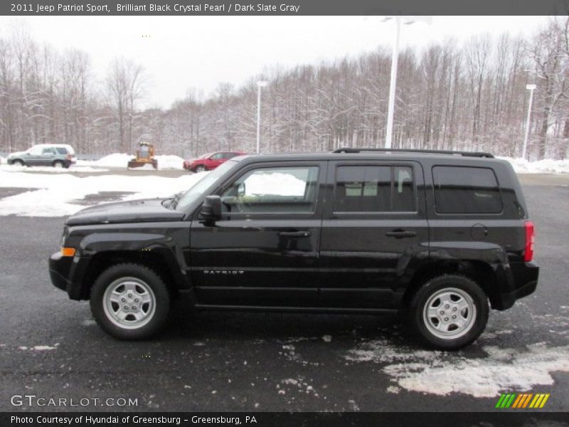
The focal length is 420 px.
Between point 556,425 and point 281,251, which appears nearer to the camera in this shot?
point 556,425

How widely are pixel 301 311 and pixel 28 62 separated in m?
65.8

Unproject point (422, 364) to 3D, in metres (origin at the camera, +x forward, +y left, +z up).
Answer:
(3.64, -1.19, -1.29)

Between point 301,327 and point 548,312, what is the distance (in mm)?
2948

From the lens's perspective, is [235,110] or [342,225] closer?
[342,225]

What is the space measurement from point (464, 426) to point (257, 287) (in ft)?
6.33

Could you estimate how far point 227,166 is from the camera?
4227mm

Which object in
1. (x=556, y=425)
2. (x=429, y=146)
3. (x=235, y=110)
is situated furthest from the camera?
(x=235, y=110)

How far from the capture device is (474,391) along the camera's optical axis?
10.6ft

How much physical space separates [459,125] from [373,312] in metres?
68.6

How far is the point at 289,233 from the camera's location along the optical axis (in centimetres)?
379

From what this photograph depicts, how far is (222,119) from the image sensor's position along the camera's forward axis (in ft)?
261

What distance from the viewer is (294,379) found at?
3.34m

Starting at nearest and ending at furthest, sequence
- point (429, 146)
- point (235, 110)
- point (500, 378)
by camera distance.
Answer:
point (500, 378) → point (429, 146) → point (235, 110)

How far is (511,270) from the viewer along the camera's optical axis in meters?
3.84

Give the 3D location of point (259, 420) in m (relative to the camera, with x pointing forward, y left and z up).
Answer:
(2.84, 0.17, -1.39)

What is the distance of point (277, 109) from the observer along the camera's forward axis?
73.1 m

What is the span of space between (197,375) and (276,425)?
88cm

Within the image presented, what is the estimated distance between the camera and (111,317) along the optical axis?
395cm

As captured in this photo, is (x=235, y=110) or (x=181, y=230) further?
(x=235, y=110)

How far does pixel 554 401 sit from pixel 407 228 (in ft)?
5.49

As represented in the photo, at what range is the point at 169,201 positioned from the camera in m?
4.78

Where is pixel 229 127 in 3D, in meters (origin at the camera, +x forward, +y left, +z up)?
(77.88, 10.12, 15.74)
